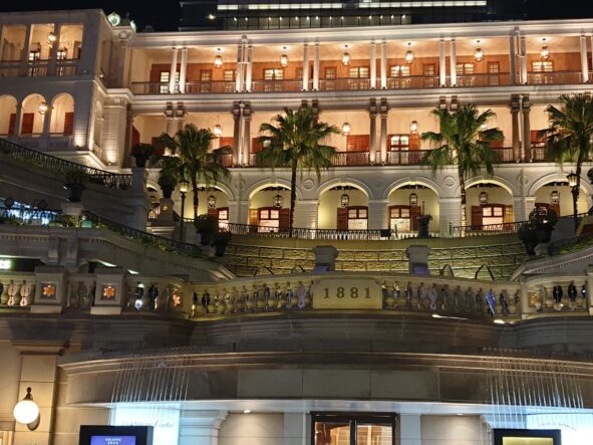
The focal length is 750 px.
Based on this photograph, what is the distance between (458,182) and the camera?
60.4 meters

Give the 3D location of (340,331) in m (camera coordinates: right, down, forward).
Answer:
(0.99, 2.43, 16.58)

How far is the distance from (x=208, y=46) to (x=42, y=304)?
182 ft

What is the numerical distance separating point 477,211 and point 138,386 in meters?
50.7

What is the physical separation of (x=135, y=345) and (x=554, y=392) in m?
9.22

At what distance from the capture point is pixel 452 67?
217 feet

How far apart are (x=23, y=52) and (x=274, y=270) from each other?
4152 centimetres

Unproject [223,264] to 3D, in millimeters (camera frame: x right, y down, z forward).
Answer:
(-3358, 1950, 34610)

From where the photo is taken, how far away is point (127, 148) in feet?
220

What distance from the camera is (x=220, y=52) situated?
7088 centimetres

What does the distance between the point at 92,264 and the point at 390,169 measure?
117 ft

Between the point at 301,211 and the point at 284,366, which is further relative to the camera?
the point at 301,211

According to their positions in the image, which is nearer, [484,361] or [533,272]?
[484,361]

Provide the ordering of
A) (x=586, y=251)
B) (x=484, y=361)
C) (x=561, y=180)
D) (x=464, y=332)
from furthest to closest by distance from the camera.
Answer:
(x=561, y=180) → (x=586, y=251) → (x=464, y=332) → (x=484, y=361)

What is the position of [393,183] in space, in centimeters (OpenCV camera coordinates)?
(797, -318, 6121)

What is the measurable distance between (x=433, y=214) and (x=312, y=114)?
12.9m

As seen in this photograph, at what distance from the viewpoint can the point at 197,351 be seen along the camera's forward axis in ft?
46.8

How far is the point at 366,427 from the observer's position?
1590 centimetres

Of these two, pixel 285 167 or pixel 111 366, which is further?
pixel 285 167

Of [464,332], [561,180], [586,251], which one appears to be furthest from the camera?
[561,180]

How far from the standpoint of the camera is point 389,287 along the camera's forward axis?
17078 millimetres

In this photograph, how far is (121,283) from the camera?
58.2 ft

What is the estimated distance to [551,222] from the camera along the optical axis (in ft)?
106
